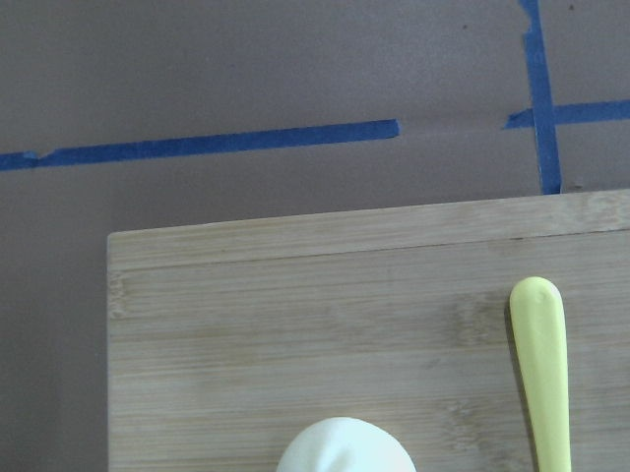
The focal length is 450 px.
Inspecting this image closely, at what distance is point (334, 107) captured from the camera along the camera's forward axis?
0.238 metres

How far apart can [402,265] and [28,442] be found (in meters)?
0.207

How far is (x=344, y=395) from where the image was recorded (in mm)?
204

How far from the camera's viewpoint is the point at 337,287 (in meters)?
0.210

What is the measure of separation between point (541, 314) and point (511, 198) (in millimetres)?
61

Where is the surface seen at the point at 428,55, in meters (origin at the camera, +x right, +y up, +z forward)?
(0.059, 0.094, 0.238)

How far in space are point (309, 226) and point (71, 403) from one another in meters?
0.150

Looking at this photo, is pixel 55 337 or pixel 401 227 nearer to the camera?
pixel 401 227

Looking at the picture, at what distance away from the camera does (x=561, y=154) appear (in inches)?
8.91

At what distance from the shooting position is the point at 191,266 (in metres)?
0.217

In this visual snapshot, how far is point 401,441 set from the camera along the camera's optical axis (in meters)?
0.200

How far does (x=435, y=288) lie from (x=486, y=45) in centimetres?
13.1

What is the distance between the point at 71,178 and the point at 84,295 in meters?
0.064

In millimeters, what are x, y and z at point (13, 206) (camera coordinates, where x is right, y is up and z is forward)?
(-164, 15, 245)

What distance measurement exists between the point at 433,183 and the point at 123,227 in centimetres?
16.2

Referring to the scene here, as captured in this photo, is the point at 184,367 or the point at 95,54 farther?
the point at 95,54

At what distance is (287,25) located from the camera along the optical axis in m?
0.246

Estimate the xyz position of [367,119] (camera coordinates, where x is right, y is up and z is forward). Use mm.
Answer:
(27, 60, 236)

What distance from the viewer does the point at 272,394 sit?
207 mm

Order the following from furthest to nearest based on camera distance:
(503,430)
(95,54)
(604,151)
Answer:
(95,54), (604,151), (503,430)

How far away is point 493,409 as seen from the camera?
19.8 cm

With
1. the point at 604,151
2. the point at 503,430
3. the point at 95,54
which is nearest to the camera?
the point at 503,430

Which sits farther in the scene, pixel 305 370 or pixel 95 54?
pixel 95 54
